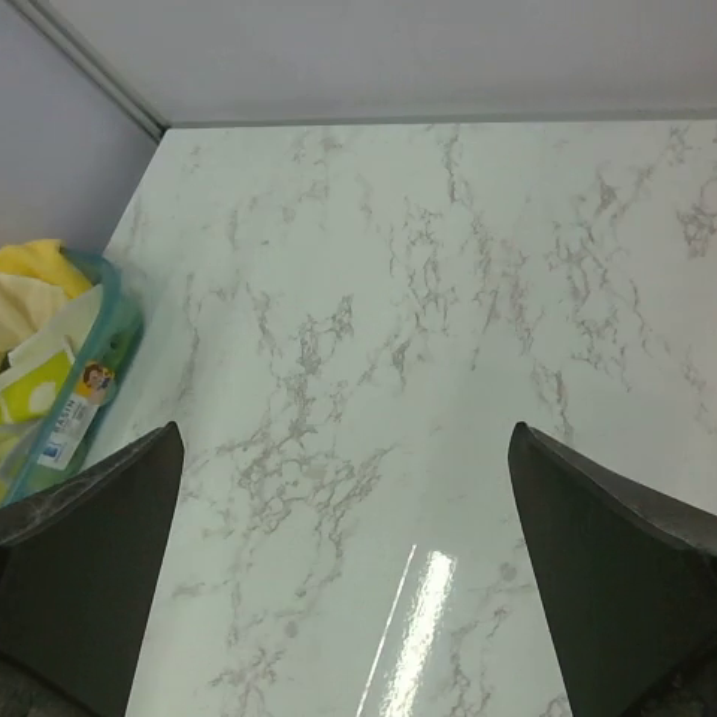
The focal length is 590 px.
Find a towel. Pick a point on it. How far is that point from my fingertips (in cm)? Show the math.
Where the fingertips would meet: at (343, 441), depth: about 14.9 cm
Towel: at (36, 260), depth: about 72.8 cm
Forward = object depth - fingertip depth = 72.8 - 14.9 = 57.9 cm
Right of the fingertips: about -39.3 cm
Down from the fingertips: about -14.6 cm
Straight-line distance = sqrt(forward^2 + right^2 + down^2) = sqrt(57.9^2 + (-39.3)^2 + (-14.6)^2) = 71.5 cm
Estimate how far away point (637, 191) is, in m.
0.51
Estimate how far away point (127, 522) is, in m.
0.11
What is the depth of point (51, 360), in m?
0.66
